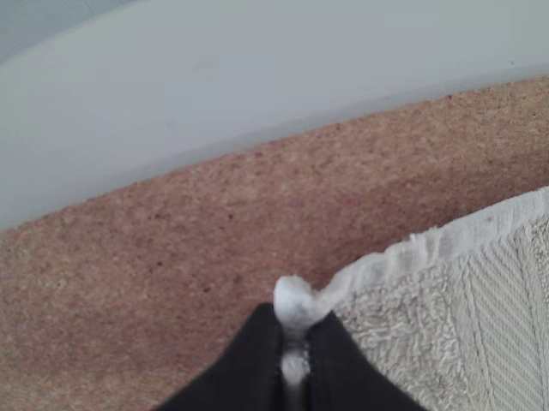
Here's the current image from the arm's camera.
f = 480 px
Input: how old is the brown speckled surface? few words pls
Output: can't tell from the photo
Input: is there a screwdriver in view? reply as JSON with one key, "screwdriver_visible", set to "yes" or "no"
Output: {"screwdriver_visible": "no"}
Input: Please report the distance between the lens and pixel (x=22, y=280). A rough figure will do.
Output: Roughly 10 cm.
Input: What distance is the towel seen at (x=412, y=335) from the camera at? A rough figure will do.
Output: Around 11 cm.
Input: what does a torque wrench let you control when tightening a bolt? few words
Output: how much torque is applied
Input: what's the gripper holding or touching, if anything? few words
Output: edge of an off-white towel
